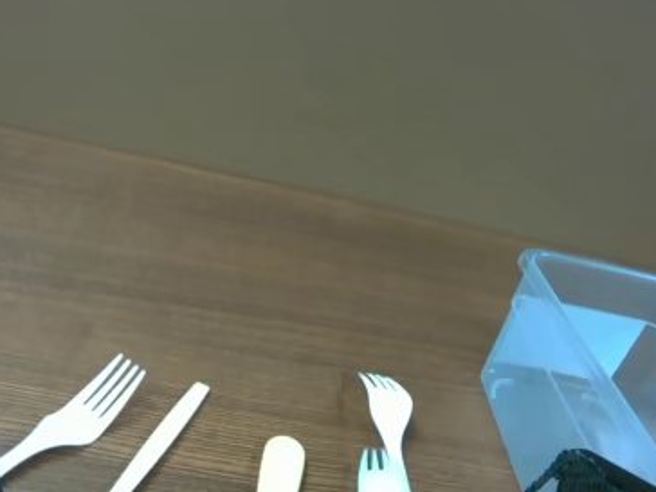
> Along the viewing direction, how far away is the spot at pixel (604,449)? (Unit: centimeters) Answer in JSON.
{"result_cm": 28.2}
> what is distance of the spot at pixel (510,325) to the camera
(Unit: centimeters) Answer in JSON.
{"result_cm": 39.1}
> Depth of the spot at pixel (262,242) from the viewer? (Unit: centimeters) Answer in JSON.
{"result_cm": 50.5}
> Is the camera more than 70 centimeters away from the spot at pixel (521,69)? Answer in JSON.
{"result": false}
